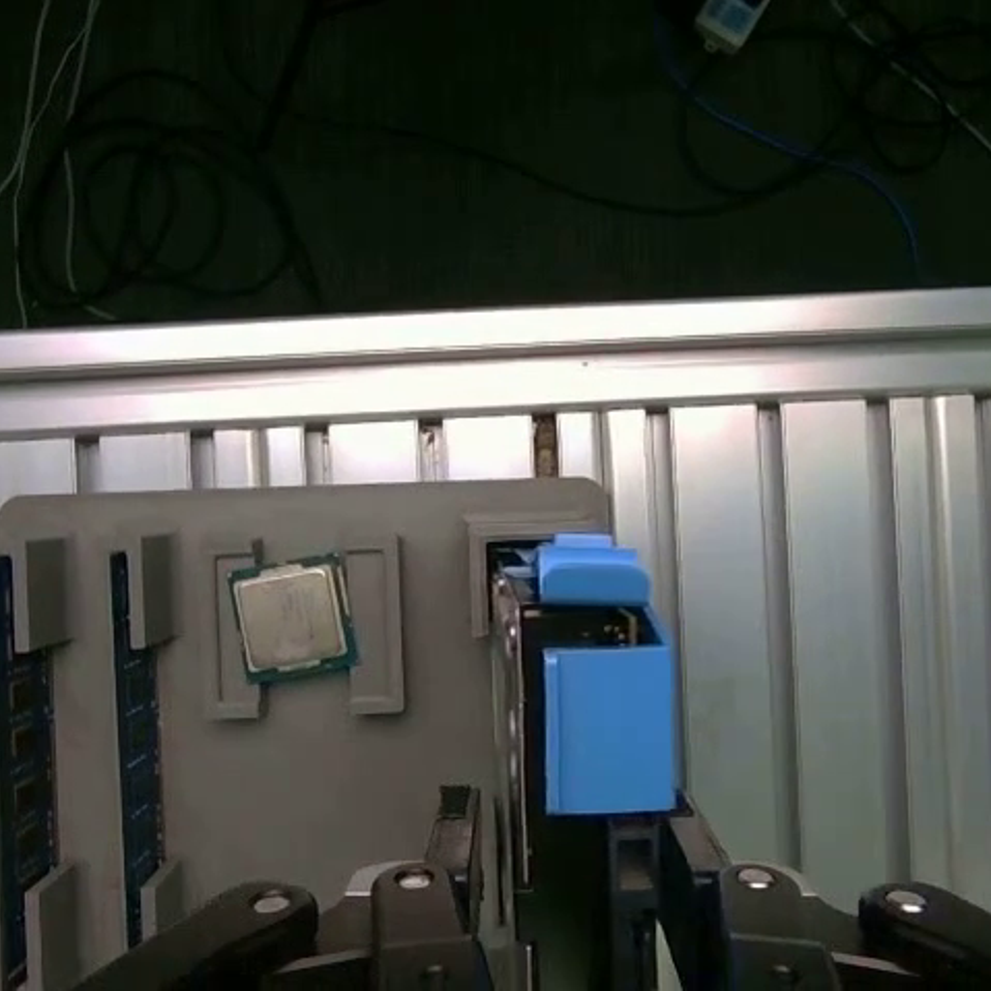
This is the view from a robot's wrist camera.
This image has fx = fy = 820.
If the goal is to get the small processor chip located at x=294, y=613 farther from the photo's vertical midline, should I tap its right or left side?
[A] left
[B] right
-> [B] right
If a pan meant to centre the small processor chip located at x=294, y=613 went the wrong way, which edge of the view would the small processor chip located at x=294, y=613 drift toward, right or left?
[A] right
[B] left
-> [B] left
